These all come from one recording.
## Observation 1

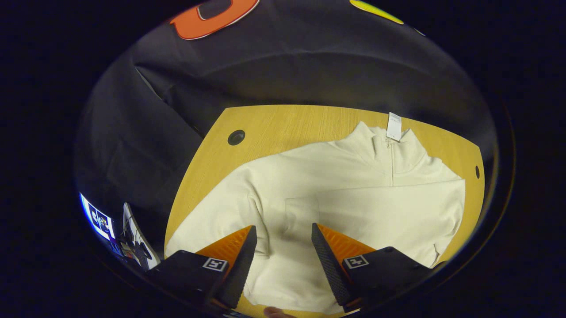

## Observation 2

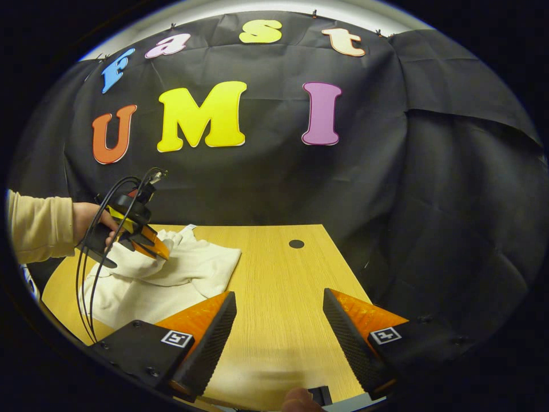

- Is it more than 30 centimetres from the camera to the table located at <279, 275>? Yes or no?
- yes
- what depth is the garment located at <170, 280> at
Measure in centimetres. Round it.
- 39 centimetres
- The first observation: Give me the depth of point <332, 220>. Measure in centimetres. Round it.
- 21 centimetres
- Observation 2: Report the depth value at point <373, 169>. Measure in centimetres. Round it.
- 72 centimetres
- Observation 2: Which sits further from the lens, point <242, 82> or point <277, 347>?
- point <242, 82>
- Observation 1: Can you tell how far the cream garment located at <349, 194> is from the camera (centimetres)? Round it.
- 22 centimetres
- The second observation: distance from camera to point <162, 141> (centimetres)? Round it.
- 60 centimetres
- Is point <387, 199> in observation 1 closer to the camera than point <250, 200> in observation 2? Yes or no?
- yes
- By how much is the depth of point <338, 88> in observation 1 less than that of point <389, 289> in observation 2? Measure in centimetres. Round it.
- 40 centimetres
